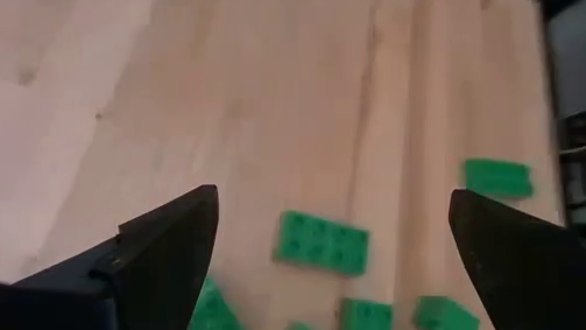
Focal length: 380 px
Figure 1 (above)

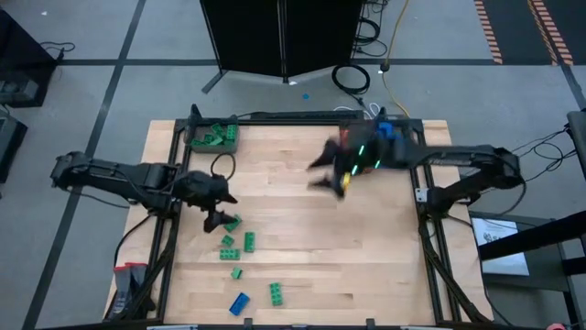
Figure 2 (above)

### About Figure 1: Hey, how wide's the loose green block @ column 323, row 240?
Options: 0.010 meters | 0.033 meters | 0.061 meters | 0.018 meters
0.033 meters

